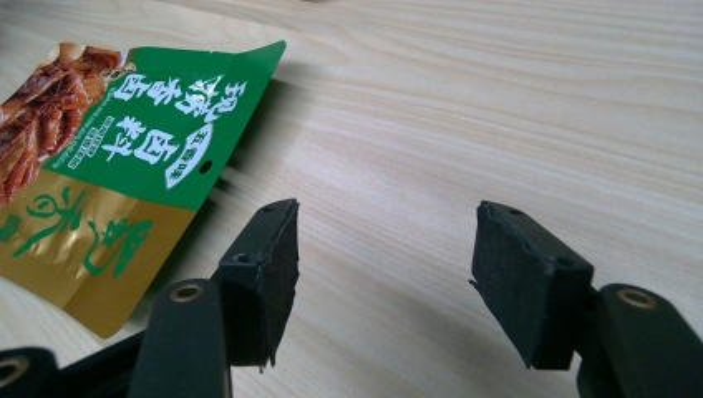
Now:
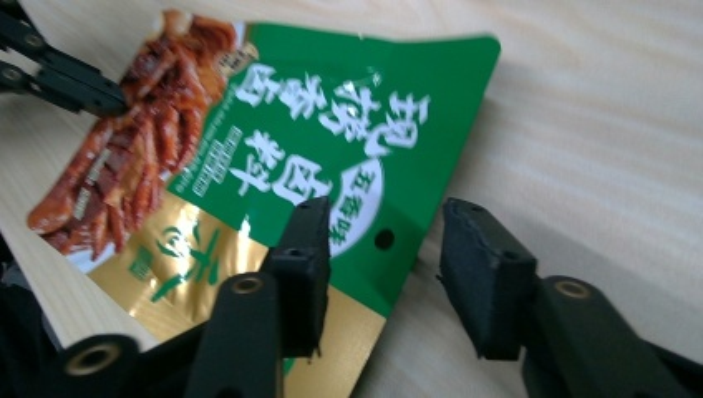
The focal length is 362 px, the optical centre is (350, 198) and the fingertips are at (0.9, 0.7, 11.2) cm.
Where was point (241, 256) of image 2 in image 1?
[101, 203]
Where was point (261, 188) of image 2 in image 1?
[124, 153]
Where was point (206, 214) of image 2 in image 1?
[76, 181]
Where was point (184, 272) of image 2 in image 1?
[50, 227]
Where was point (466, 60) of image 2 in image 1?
[272, 57]
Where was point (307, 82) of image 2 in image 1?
[169, 82]
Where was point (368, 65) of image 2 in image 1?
[215, 69]
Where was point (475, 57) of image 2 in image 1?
[272, 53]
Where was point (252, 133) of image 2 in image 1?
[123, 118]
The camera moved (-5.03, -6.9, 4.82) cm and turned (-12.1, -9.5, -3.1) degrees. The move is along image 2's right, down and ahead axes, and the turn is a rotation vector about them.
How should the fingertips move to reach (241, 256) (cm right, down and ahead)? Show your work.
Same point in image 1: (101, 203)
Lens distortion: small
Without the rotation = (101, 203) rotated by (12.1, 9.5, 3.1) degrees = (179, 117)
Shift in y = 117 - 256 = -139 px
Pixels from centre = 117 - 198 = -81 px
Depth = (focal length * move down - pixels from centre * move ahead) / shift = (362 * (-6.9) - (-81) * 4.82) / (-139) = (-2497.8 - (-390.42)) / (-139) = -2107.38 / (-139) = 15.2 cm
Right of the camera = (x - centre x) * depth / focal length = (241 - 350) * 15.2 / 362 = -4.6 cm
Down from the camera = (y - centre y) * depth / focal length = (256 - 198) * 15.2 / 362 = 2.4 cm
Offset = (right, down, depth) - fingertips = (-4.6, 2.4, 15.2) - (0.9, 0.7, 11.2) = (-5.5, 1.7, 4.0) cm
Between the fingers? no
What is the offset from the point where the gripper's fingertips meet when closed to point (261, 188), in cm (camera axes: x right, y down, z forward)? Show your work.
Same point in image 1: (124, 153)
Lens distortion: small
Without the rotation = (124, 153) rotated by (12.1, 9.5, 3.1) degrees = (196, 69)
Shift in y = 69 - 188 = -119 px
Pixels from centre = 69 - 198 = -129 px
Depth = (focal length * move down - pixels from centre * move ahead) / shift = (362 * (-6.9) - (-129) * 4.82) / (-119) = (-2497.8 - (-621.78)) / (-119) = -1876.02 / (-119) = 15.8 cm
Right of the camera = (x - centre x) * depth / focal length = (261 - 350) * 15.8 / 362 = -3.9 cm
Down from the camera = (y - centre y) * depth / focal length = (188 - 198) * 15.8 / 362 = -0.4 cm
Offset = (right, down, depth) - fingertips = (-3.9, -0.4, 15.8) - (0.9, 0.7, 11.2) = (-4.8, -1.1, 4.6) cm
Between the fingers? no
